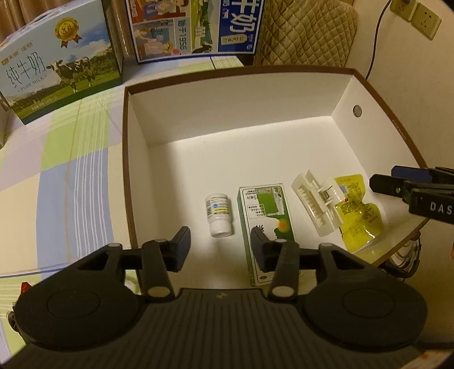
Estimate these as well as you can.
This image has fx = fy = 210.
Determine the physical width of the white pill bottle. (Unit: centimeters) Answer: 2.7 cm.
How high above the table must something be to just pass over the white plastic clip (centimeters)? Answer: 5.2 cm.
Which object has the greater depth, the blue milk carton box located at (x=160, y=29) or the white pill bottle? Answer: The blue milk carton box.
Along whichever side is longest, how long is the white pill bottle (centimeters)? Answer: 5.0 cm.
